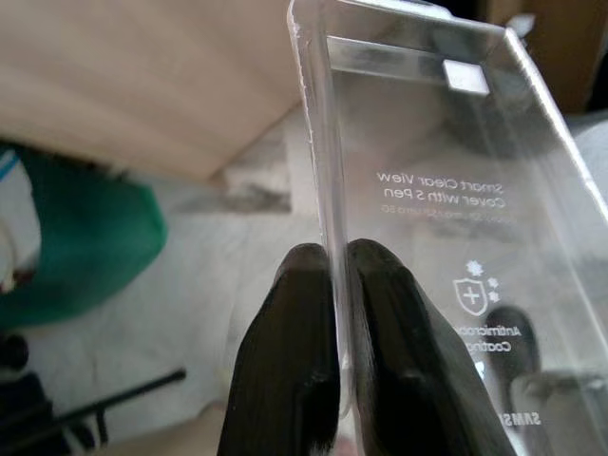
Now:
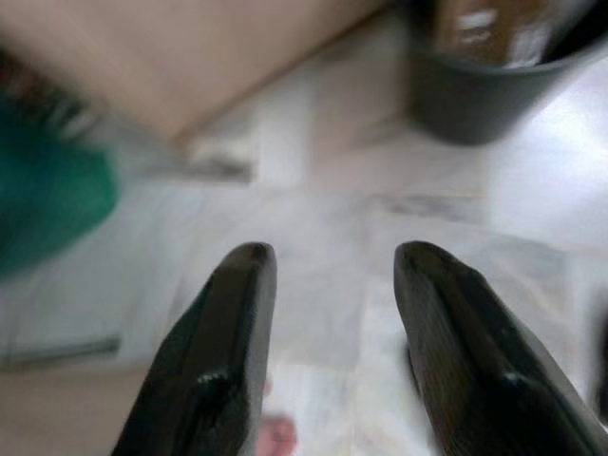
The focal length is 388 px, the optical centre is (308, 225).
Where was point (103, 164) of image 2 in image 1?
[149, 205]
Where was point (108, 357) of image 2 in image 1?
[177, 389]
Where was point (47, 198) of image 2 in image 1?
[102, 247]
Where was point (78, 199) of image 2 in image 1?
[130, 244]
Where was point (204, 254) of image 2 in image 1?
[251, 286]
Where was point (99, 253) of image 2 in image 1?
[155, 289]
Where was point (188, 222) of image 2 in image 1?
[233, 256]
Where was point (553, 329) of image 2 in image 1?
out of view
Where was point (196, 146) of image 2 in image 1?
[233, 180]
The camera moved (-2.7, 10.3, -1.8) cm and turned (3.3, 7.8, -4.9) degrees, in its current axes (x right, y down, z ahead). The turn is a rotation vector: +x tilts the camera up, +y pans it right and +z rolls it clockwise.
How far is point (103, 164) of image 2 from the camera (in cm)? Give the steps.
In image 1: (149, 205)
Lens distortion: small
Without the rotation = (149, 205) rotated by (-3.3, -7.8, 4.9) degrees = (85, 210)
Disparity in y = 210 − 164 = 46 px
Pixels from centre = 210 − 225 = -15 px
Depth = (focal length × move down − pixels from centre × move ahead) / disparity = (388 × 10.3 − (-15) × (-1.8)) / 46 = (3996.4 − 27) / 46 = 3969.4 / 46 = 86.3 cm
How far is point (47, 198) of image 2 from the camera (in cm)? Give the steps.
In image 1: (102, 247)
Lens distortion: small
Without the rotation = (102, 247) rotated by (-3.3, -7.8, 4.9) degrees = (25, 251)
Disparity in y = 251 − 198 = 53 px
Pixels from centre = 251 − 225 = 26 px
Depth = (focal length × move down − pixels from centre × move ahead) / disparity = (388 × 10.3 − 26 × (-1.8)) / 53 = (3996.4 − (-46.8)) / 53 = 4043.2 / 53 = 76.3 cm
